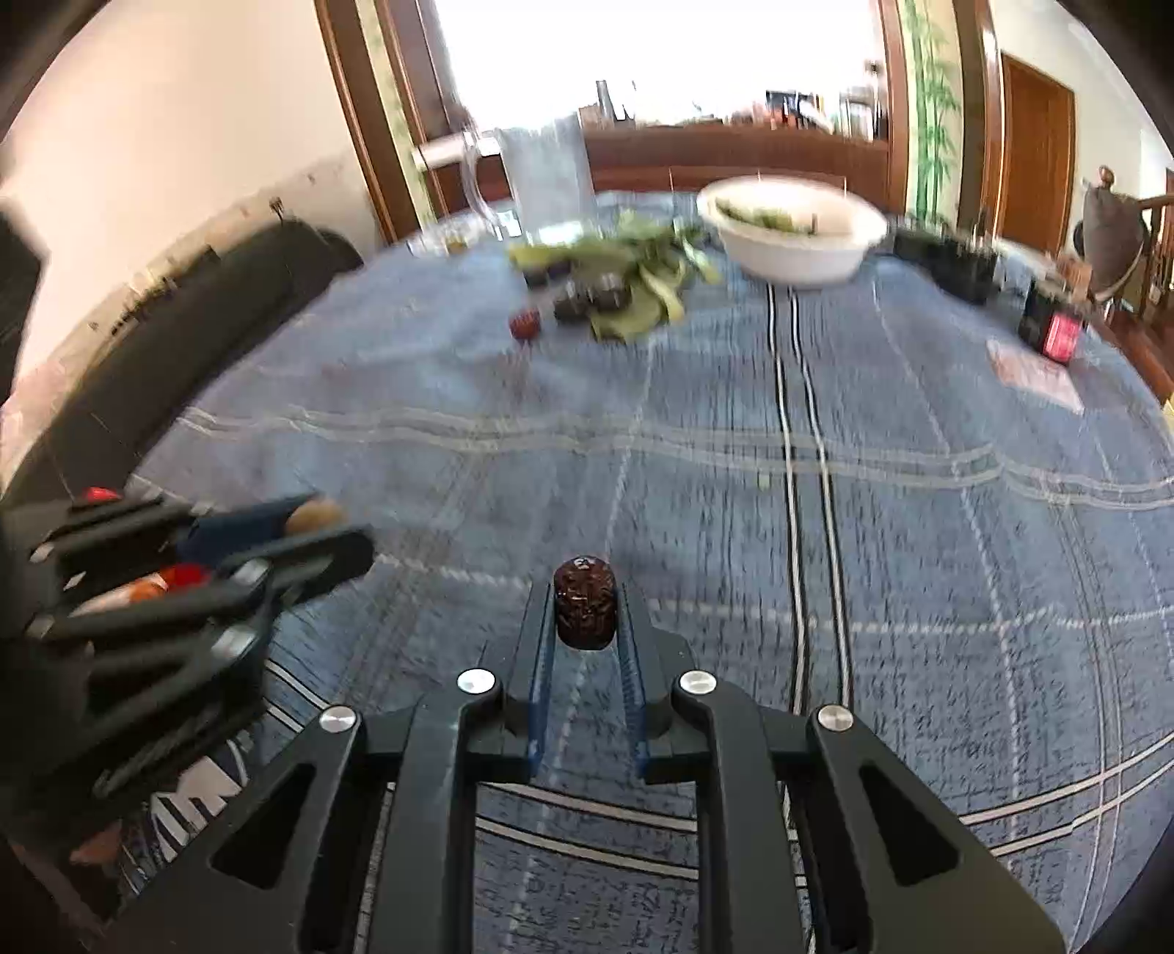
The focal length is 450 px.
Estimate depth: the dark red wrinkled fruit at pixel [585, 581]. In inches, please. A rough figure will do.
roughly 5 inches

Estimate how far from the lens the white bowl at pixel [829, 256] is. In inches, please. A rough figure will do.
roughly 10 inches

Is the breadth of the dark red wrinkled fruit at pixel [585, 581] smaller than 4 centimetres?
yes

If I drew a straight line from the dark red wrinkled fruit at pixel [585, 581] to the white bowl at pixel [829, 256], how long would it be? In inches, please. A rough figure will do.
roughly 11 inches

